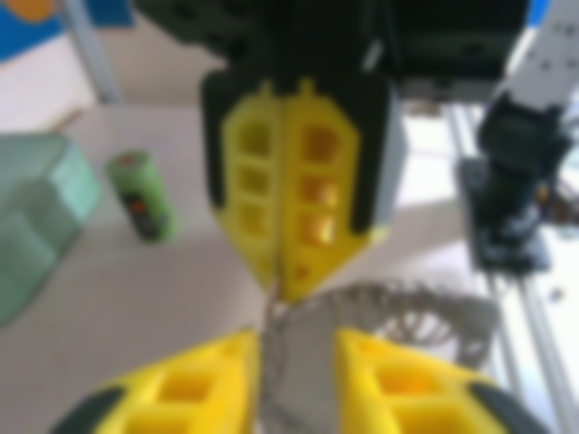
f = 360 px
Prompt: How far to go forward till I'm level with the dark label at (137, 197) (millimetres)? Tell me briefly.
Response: That'd be 291 mm.

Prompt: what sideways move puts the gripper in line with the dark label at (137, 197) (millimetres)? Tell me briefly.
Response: 172 mm to the left.

